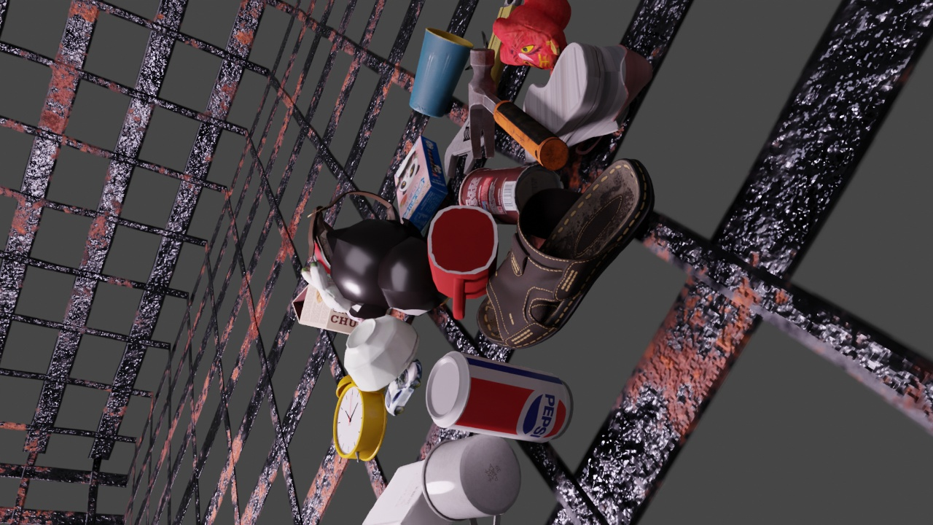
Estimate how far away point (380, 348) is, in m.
0.921
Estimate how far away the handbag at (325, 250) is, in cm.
103.5
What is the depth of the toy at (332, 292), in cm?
98.7
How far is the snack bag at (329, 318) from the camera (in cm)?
113.6
